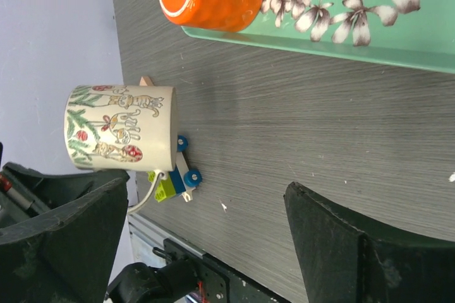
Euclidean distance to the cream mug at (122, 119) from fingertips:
0.168 metres.
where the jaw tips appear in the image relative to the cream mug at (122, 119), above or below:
Below.
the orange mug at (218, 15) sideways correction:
Right by 0.012 metres.
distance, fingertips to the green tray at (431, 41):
0.193 metres.
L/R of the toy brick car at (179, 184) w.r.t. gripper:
Left.
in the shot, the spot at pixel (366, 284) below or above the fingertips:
Below.
